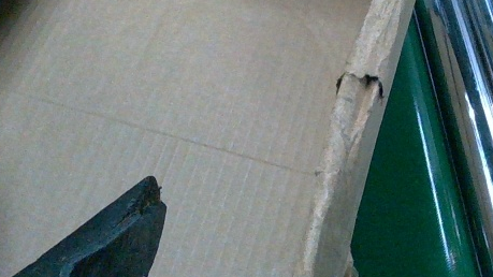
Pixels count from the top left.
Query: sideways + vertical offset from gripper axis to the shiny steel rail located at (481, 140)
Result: right: 4.5 inches, down: 4.1 inches
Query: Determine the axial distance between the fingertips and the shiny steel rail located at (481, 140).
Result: 6.4 inches
